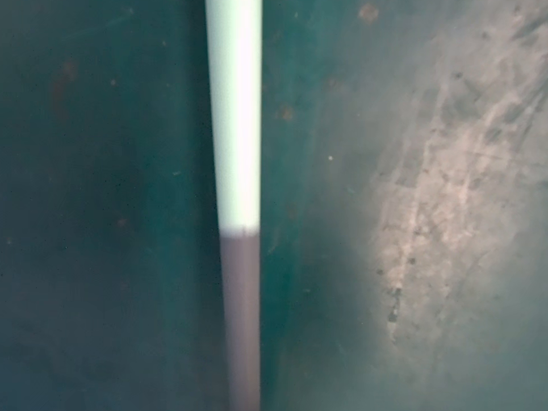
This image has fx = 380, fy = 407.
Work out how far point (x=359, y=131) is from the camera's viewpoint. Answer: 0.097m
How far does point (x=152, y=370) lie from the point of view of this shot? Answer: 0.120m
Depth reading at point (x=530, y=399)? Answer: 0.112m
Where along the depth axis is point (x=88, y=205), counting from the camera? Answer: 0.108m
Estimate the distance from the camera to point (x=230, y=4). Answer: 0.081m
I'd like the distance from the camera to point (x=111, y=219). Answer: 0.108m
Estimate the true distance between point (x=111, y=219) and point (x=230, y=4). Answer: 0.065m
